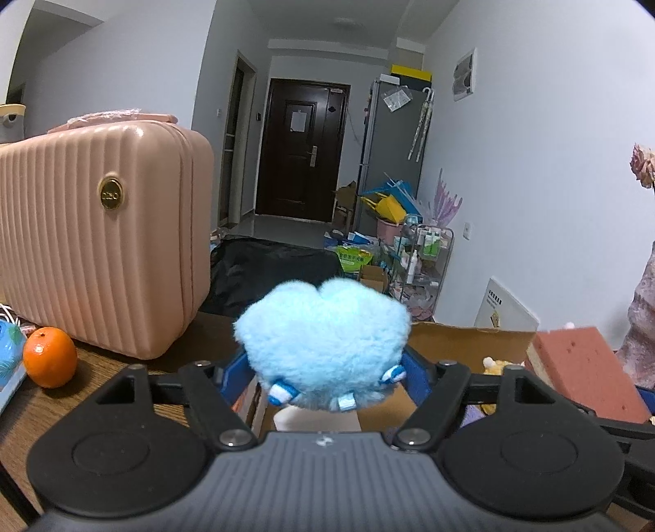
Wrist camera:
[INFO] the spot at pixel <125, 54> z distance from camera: 1.76 metres
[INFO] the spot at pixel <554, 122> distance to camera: 0.79 metres
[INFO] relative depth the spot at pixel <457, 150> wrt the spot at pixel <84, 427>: 1.72 metres
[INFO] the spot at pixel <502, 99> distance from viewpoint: 1.16 metres
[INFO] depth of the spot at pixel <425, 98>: 2.35 metres
